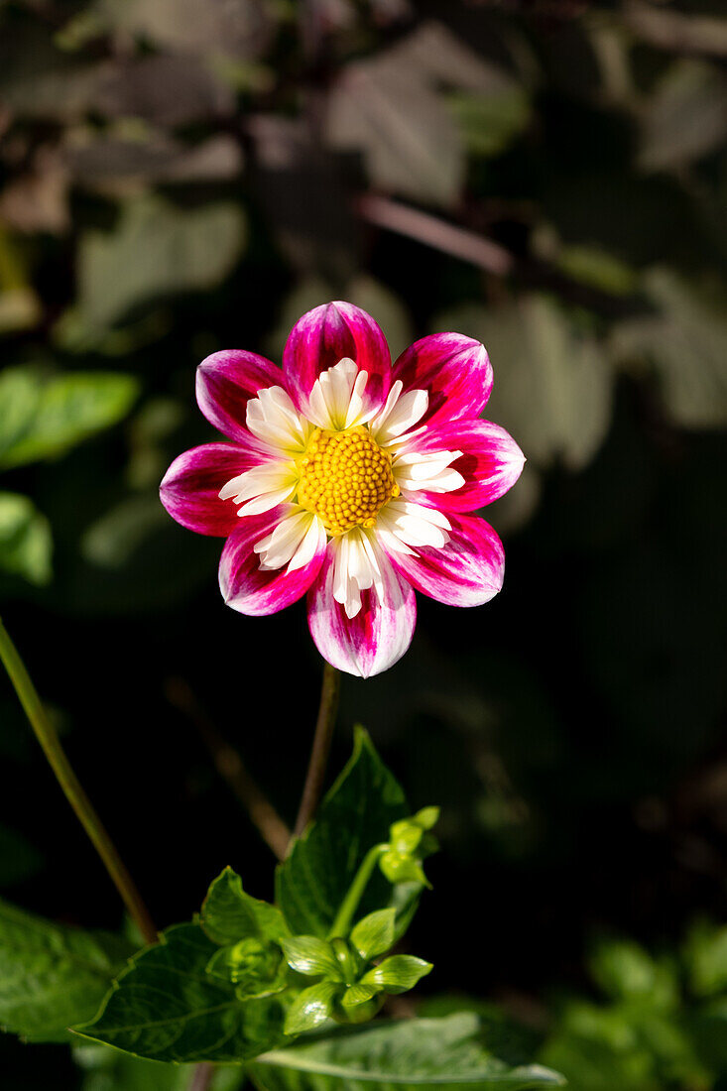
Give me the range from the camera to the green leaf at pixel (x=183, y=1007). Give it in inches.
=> It's about 17 in away.
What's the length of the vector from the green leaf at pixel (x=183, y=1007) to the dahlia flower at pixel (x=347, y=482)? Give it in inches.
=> ~6 in
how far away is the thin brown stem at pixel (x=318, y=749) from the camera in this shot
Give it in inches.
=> Approximately 16 in.
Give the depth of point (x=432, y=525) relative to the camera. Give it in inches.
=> Somewhere near 16 in.
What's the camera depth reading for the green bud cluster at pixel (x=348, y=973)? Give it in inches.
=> About 16 in.
